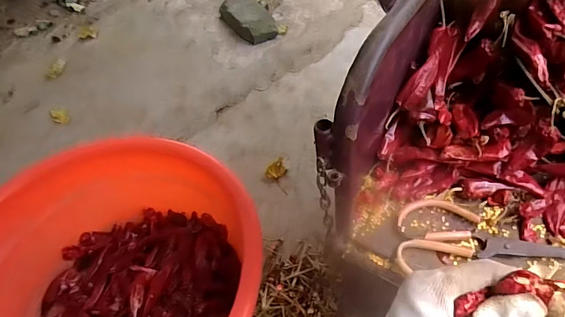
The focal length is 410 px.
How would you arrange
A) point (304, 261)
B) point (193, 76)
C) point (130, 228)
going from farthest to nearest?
point (193, 76), point (130, 228), point (304, 261)

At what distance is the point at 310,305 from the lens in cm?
77.5

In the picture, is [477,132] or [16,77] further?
[16,77]

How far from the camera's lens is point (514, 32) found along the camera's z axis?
42.1 cm

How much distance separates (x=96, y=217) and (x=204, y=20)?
0.77m

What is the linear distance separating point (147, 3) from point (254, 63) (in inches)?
20.69

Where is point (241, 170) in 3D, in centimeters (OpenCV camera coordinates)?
(-10.0, 3.1, 104.9)

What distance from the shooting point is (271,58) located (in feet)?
4.20

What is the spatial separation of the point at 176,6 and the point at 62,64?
42.0 centimetres

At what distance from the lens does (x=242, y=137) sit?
1114mm

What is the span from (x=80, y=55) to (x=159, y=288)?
0.90 m

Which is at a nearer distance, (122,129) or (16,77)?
(122,129)

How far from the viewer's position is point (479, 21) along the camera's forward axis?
1.457 feet

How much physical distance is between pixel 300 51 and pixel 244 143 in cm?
39.6

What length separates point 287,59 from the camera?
4.200ft

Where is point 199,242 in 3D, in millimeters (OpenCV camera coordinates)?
(-166, 170, 846)

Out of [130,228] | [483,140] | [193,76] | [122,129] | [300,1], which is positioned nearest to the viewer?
[483,140]

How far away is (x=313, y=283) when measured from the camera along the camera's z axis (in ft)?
2.58

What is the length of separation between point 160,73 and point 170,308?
0.73 metres

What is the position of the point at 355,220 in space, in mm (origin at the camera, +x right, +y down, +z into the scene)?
(85, 72, 470)

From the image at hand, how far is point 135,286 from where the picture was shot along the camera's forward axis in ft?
2.57

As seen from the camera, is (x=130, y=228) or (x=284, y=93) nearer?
(x=130, y=228)

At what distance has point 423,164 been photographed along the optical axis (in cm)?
47.5
